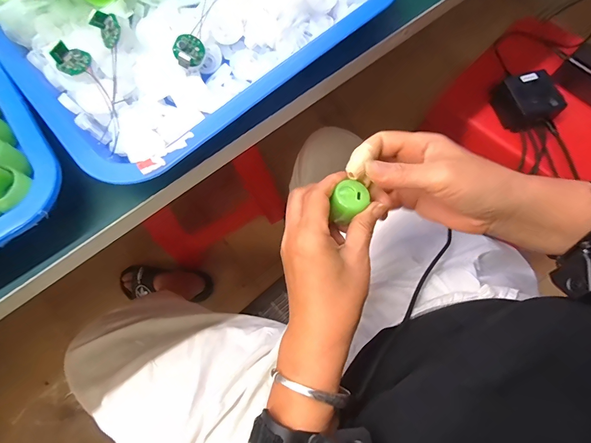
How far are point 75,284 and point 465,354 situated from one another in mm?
1285

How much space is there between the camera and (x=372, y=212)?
277 mm

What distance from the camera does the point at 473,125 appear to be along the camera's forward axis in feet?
1.844

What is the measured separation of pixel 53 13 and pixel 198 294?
2.475 ft

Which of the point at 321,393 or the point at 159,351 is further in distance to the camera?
the point at 159,351

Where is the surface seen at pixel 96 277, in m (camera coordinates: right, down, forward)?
(-0.739, 0.210, 1.246)

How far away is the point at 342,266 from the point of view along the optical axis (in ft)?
0.797

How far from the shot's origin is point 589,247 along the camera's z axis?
0.261 meters

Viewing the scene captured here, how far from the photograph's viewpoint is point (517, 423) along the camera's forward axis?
0.199 metres

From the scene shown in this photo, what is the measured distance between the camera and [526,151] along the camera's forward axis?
54.4 centimetres

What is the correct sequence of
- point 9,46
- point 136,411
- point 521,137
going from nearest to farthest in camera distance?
point 9,46
point 136,411
point 521,137

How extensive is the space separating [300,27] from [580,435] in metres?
0.332

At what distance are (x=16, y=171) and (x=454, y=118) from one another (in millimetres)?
589

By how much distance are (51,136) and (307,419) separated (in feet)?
0.878

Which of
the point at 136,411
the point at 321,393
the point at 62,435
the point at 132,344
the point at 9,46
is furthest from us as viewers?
the point at 62,435

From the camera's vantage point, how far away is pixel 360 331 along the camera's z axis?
36.6cm

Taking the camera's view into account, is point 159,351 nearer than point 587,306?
No

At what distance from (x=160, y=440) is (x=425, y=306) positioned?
34.7 centimetres

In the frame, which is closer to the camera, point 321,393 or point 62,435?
point 321,393

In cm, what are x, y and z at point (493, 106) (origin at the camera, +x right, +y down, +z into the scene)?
(33.4, -19.4, 56.5)

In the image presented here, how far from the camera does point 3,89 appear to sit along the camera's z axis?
24.8 cm

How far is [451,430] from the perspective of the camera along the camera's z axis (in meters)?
0.209

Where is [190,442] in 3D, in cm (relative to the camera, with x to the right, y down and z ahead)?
(-12.0, 25.3, 38.3)
